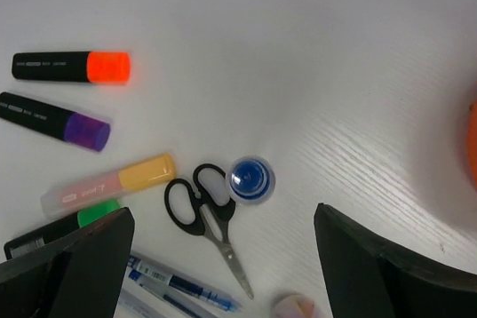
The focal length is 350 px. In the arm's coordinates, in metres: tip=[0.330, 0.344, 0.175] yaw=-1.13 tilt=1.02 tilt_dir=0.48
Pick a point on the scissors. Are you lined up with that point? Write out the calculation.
Scissors: at (222, 214)
Spot straight below the gripper: (240, 217)
Offset right in the image ≈ -0.015 m
Offset up in the image ≈ 0.003 m
Image right, in the arm's axes = (cos(yaw), sin(yaw)) = (cos(-1.13), sin(-1.13)) = (0.427, -0.904)
Image up, in the arm's axes = (-sin(yaw), cos(yaw)) = (0.904, 0.427)
Move = offset right × image right + offset up × image up = -0.015 × (0.427, -0.904) + 0.003 × (0.904, 0.427) = (-0.004, 0.015) m
New position = tip + move = (0.330, 0.344) + (-0.004, 0.015) = (0.326, 0.359) m
Distance to move = √((-0.004)² + 0.015²) = 0.016 m
Lined up (within 0.02 m)? 0.016 < 0.02, so yes
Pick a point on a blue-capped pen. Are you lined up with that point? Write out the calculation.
Blue-capped pen: at (155, 272)
Spot straight below the gripper: (240, 217)
Offset right in the image ≈ -0.070 m
Offset up in the image ≈ -0.043 m
Image right, in the arm's axes = (cos(yaw), sin(yaw)) = (cos(-1.13), sin(-1.13)) = (0.427, -0.904)
Image up, in the arm's axes = (-sin(yaw), cos(yaw)) = (0.904, 0.427)
Move = offset right × image right + offset up × image up = -0.070 × (0.427, -0.904) + (-0.043) × (0.904, 0.427) = (-0.069, 0.045) m
New position = tip + move = (0.330, 0.344) + (-0.069, 0.045) = (0.261, 0.389) m
Distance to move = √((-0.069)² + 0.045²) = 0.082 m
Lined up (within 0.02 m)? 0.082 ≥ 0.02, so no
